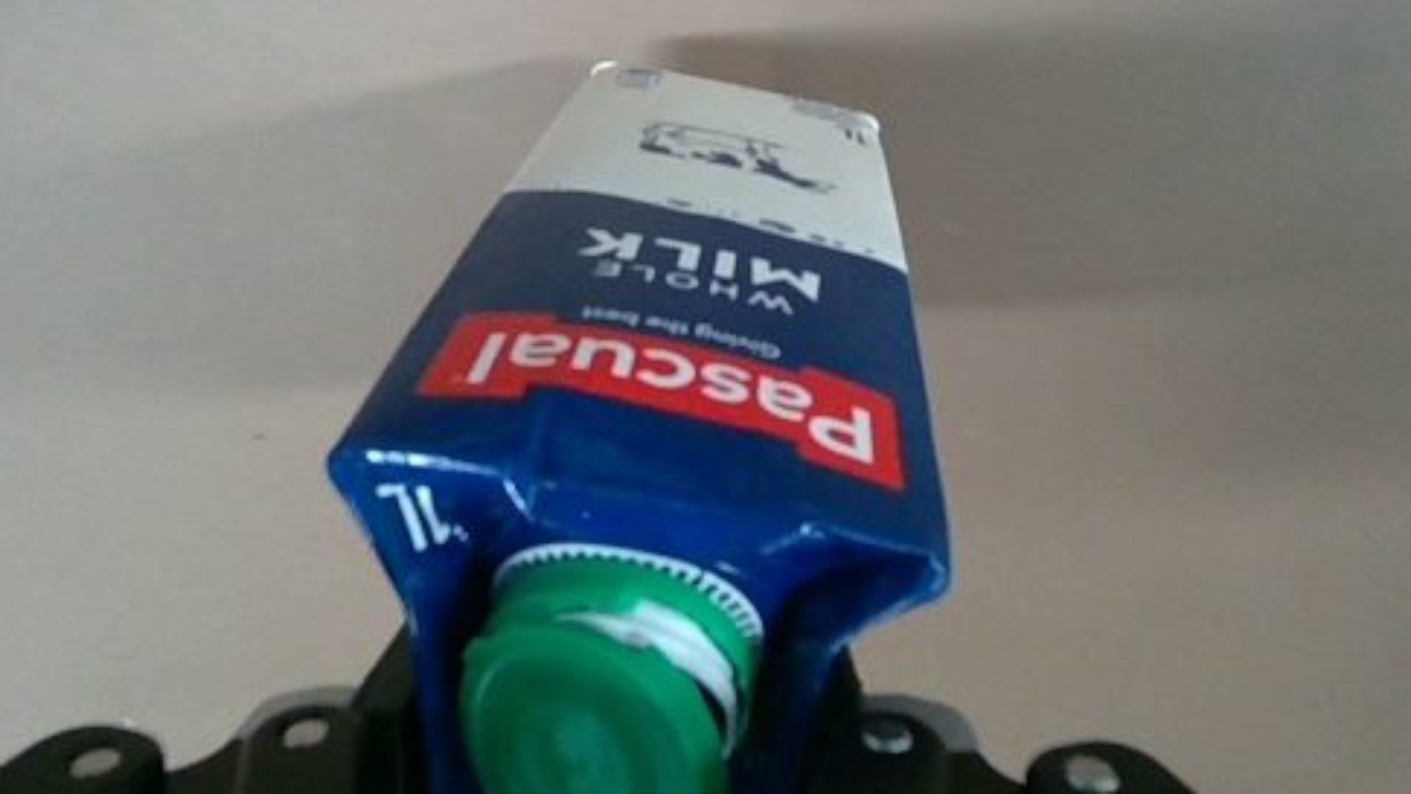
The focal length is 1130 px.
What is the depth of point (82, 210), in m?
0.356
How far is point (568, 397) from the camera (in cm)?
13.2
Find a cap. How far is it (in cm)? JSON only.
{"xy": [609, 679], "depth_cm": 11.2}
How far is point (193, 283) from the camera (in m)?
0.364
